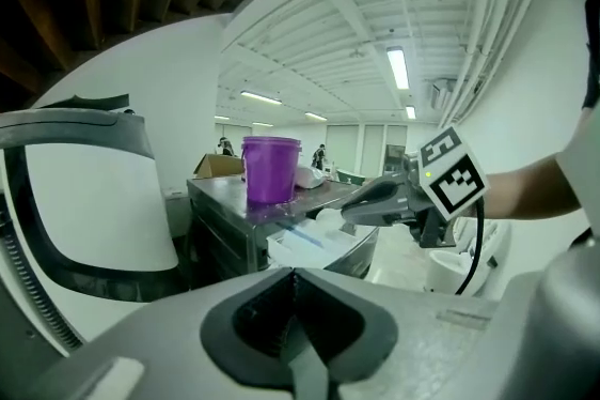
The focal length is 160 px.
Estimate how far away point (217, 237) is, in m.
0.423
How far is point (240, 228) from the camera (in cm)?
31.7
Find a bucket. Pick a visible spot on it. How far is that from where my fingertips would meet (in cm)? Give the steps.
Where the fingertips would meet: pixel (300, 261), depth ≈ 11.0 cm
Bucket: pixel (270, 158), depth ≈ 38.0 cm
Forward = object depth - fingertip depth = 38.0 - 11.0 = 27.0 cm
Right of the fingertips ≈ -5.4 cm
Down from the fingertips ≈ -12.2 cm
Total distance = √(forward² + right² + down²) = √(27.0² + (-5.4)² + (-12.2)²) = 30.1 cm
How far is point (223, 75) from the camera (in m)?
2.877
